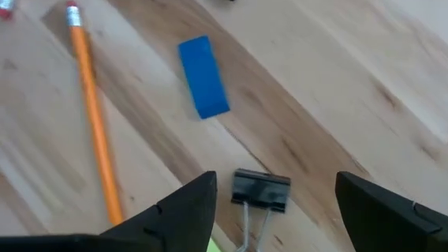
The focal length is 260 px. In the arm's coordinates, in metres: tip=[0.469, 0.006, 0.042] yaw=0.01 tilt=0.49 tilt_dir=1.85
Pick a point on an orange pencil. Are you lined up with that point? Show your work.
Orange pencil: pixel (94, 116)
Spot straight below the gripper: (283, 177)
Error right in the picture ≈ -0.123 m
Error up in the picture ≈ 0.039 m
Picture right, in the arm's axes = (cos(yaw), sin(yaw)) = (cos(0.01), sin(0.01)) = (1.000, 0.010)
Picture up, in the arm's axes = (-sin(yaw), cos(yaw)) = (-0.010, 1.000)
Move = error right × picture right + error up × picture up = -0.123 × (1.000, 0.010) + 0.039 × (-0.010, 1.000) = (-0.123, 0.038) m
Target = tip + move = (0.469, 0.006) + (-0.123, 0.038) = (0.346, 0.044) m
Length of the move = √((-0.123)² + 0.038²) = 0.129 m
Lined up (within 0.02 m)? 0.129 ≥ 0.02, so no
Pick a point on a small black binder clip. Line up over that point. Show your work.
Small black binder clip: pixel (260, 191)
Spot straight below the gripper: (283, 177)
Error right in the picture ≈ -0.013 m
Error up in the picture ≈ -0.008 m
Picture right, in the arm's axes = (cos(yaw), sin(yaw)) = (cos(0.01), sin(0.01)) = (1.000, 0.010)
Picture up, in the arm's axes = (-sin(yaw), cos(yaw)) = (-0.010, 1.000)
Move = error right × picture right + error up × picture up = -0.013 × (1.000, 0.010) + (-0.008) × (-0.010, 1.000) = (-0.013, -0.008) m
Target = tip + move = (0.469, 0.006) + (-0.013, -0.008) = (0.456, -0.002) m
Length of the move = √((-0.013)² + (-0.008)²) = 0.015 m
Lined up to begin with (within 0.02 m)? 0.015 < 0.02, so yes
